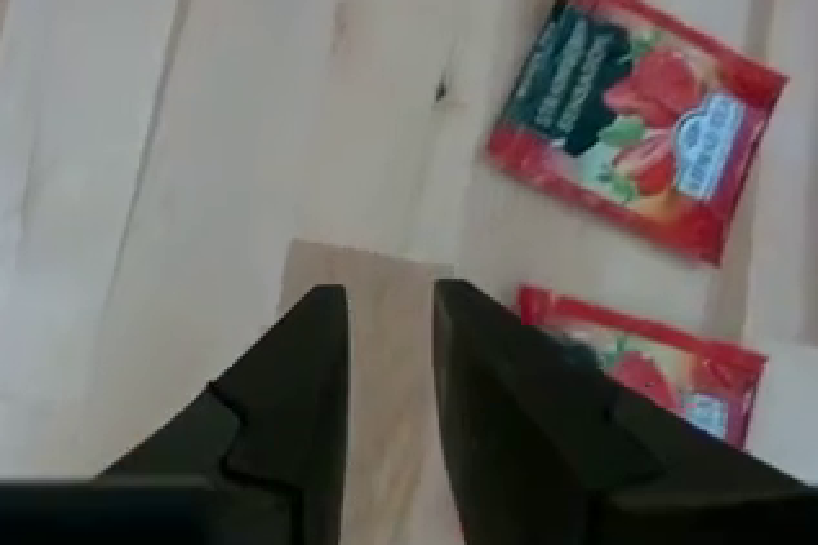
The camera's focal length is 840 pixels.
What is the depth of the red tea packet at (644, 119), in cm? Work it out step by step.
Physical size ≈ 7.2 cm
Endpoints: (526, 63), (747, 169)
Size in pixels = √((747 - 526)² + (169 - 63)²) = 245 px
Depth = focal length · physical size / size in pixels = 840 · 7.2 / 245 = 24.7 cm
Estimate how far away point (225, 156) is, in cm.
22.6
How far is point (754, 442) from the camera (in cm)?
23.4
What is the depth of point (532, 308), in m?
0.229
